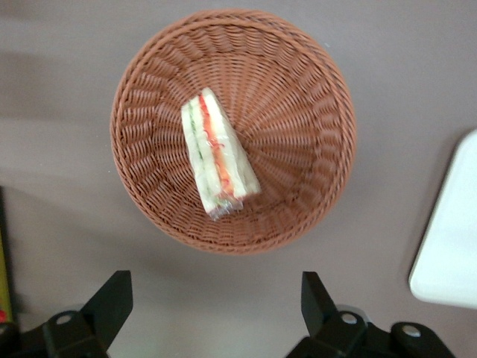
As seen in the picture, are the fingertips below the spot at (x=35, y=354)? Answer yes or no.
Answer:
no
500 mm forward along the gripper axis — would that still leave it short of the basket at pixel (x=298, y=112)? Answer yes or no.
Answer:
no
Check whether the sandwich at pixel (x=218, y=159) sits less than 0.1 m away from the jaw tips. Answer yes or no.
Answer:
no
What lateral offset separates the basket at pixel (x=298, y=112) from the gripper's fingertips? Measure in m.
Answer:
right: 0.086 m
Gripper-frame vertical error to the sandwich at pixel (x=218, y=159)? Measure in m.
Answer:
up: 0.052 m
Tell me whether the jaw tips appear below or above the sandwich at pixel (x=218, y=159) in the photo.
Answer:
below
